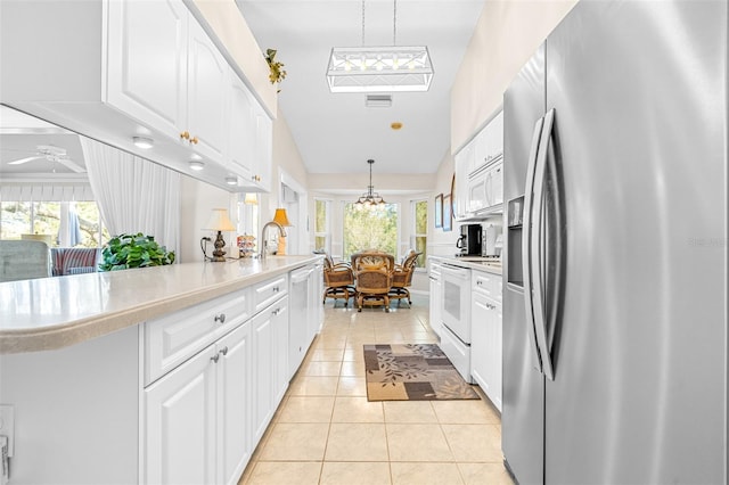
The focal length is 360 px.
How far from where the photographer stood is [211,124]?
1917 mm

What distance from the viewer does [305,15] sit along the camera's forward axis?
3406mm

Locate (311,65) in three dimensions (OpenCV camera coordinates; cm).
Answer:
(-63, -212, 432)

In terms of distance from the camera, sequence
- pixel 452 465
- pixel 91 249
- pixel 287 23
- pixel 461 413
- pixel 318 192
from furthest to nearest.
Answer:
pixel 318 192
pixel 91 249
pixel 287 23
pixel 461 413
pixel 452 465

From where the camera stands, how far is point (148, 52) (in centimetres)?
134

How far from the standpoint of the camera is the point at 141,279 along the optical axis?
145cm

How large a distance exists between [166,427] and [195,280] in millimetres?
572

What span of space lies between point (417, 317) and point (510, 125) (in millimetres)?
4101

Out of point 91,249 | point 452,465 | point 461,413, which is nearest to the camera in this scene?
point 452,465

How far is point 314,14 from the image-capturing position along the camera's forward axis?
339cm

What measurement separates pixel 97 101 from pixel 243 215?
2.74 meters

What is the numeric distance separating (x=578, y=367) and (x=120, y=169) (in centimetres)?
254

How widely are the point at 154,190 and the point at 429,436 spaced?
7.83 feet

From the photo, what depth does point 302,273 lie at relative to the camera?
293 centimetres

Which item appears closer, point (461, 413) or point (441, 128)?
point (461, 413)

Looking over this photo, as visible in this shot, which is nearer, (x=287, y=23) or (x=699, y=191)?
(x=699, y=191)

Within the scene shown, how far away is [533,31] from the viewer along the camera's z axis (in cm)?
228

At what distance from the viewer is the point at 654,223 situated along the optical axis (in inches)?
29.9

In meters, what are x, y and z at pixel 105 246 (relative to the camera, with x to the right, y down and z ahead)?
(-1.72, 0.03, 2.39)

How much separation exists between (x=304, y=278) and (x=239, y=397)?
161 cm

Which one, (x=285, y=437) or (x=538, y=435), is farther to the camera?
(x=285, y=437)

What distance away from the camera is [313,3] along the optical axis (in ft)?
10.7

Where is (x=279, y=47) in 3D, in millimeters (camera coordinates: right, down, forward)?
(-924, -2127, 3924)
